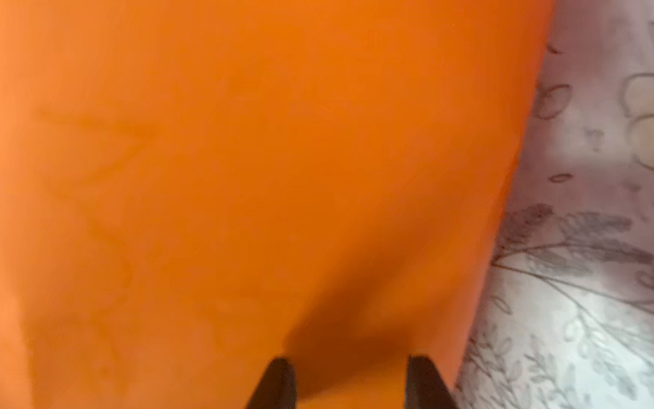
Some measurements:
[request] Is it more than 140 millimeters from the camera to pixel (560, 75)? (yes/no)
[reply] No.
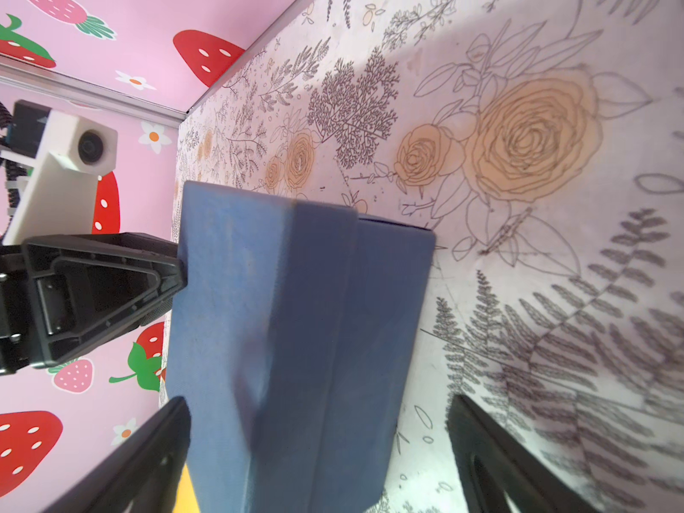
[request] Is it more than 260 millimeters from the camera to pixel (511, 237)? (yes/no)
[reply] No.
